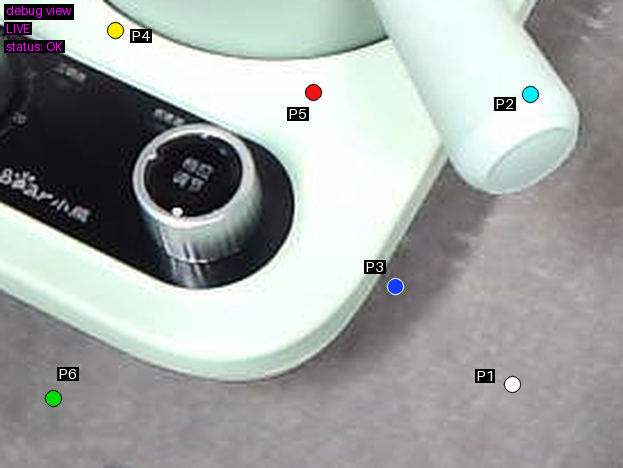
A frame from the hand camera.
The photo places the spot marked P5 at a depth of 12 inches.
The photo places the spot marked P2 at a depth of 9 inches.
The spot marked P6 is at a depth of 13 inches.
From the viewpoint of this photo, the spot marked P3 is 14 inches away.
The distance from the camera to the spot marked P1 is 13 inches.
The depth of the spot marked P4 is 13 inches.
